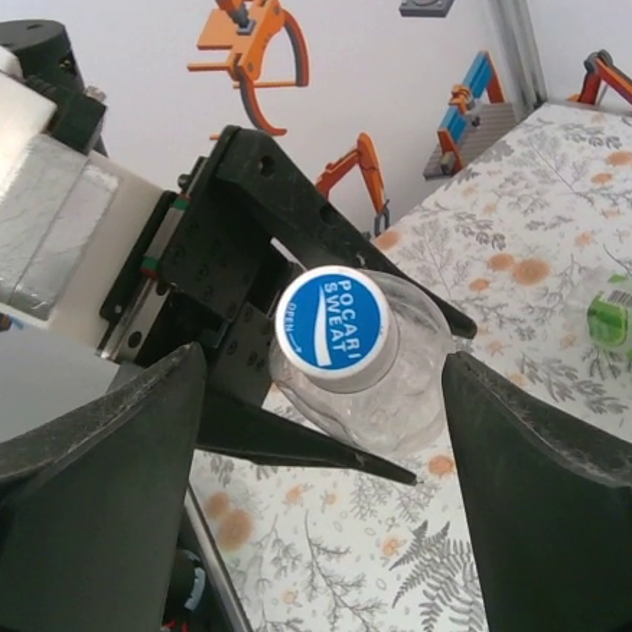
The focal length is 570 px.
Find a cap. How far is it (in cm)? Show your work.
Location: (336, 334)
Edge pixels: (292, 282), (384, 374)
Size in pixels = √((384 − 292)² + (374 − 282)²) = 130 px
True size ≈ 3.5 cm
Distance from the camera = focal length × true size / size in pixels = 570 × 3.5 / 130 = 15.3 cm
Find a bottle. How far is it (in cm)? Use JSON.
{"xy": [362, 344], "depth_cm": 14.1}
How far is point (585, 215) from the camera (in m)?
0.640
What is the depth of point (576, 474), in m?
0.071
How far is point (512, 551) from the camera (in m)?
0.094
